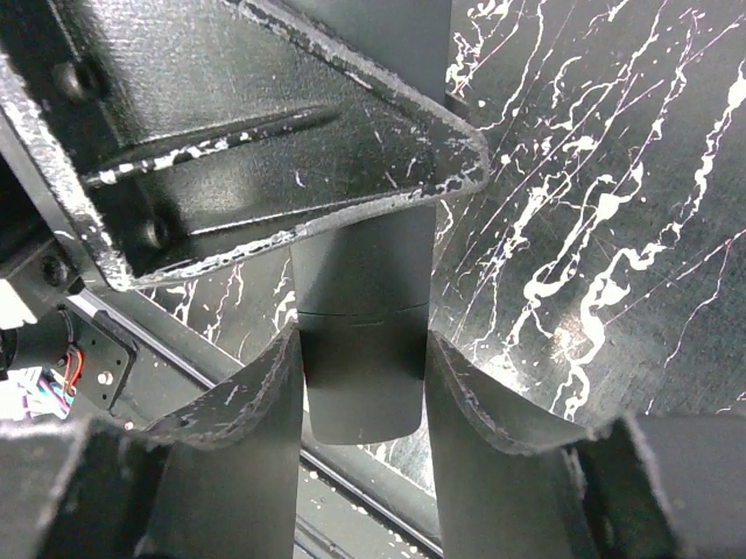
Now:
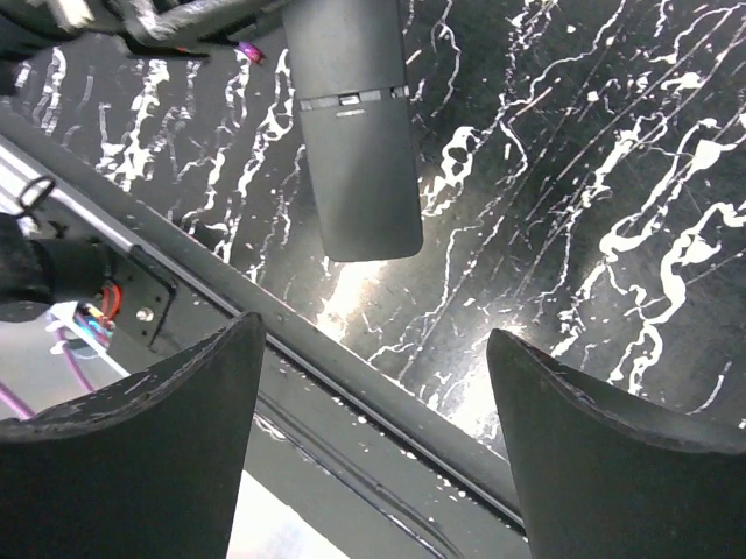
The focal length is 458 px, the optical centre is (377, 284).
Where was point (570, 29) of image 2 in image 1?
[481, 104]
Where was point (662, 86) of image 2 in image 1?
[563, 149]
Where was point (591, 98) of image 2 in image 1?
[504, 161]
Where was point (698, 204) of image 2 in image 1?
[606, 250]
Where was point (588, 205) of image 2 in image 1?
[509, 256]
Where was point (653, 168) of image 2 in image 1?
[563, 220]
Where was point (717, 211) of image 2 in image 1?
[623, 256]
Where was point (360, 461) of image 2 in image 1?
[313, 519]
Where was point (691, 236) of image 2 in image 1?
[604, 280]
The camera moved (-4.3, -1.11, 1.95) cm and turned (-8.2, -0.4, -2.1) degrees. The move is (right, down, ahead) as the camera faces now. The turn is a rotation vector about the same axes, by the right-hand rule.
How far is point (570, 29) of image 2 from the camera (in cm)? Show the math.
Match in image 1: (481, 104)
Lens distortion: small
Corrected for the turn = (481, 104) rotated by (8.2, 0.4, 2.1) degrees = (500, 27)
Parallax in x = 500 - 570 = -70 px
Pixels from centre = 500 - 377 = 123 px
Depth = (focal length * move right - pixels from centre * move ahead) / parallax = (458 * (-4.3) - 123 * 1.95) / (-70) = (-1969.4 - 239.85) / (-70) = -2209.25 / (-70) = 31.6 cm
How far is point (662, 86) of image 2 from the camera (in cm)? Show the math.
Match in image 1: (563, 149)
Lens distortion: small
Corrected for the turn = (563, 149) rotated by (8.2, 0.4, 2.1) degrees = (583, 81)
Parallax in x = 583 - 662 = -79 px
Pixels from centre = 583 - 377 = 206 px
Depth = (focal length * move right - pixels from centre * move ahead) / parallax = (458 * (-4.3) - 206 * 1.95) / (-79) = (-1969.4 - 401.7) / (-79) = -2371.1 / (-79) = 30.0 cm
